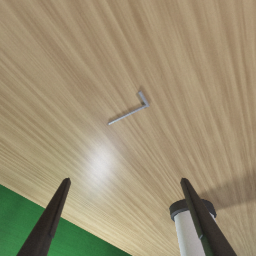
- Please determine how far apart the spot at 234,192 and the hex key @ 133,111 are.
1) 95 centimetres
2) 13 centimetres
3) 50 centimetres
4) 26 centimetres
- 4
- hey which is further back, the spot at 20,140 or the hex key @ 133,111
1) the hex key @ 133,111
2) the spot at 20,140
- 2
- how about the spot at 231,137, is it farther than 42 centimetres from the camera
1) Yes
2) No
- 2
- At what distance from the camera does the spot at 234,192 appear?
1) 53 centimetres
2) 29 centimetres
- 2
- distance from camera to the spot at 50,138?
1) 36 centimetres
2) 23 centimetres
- 2
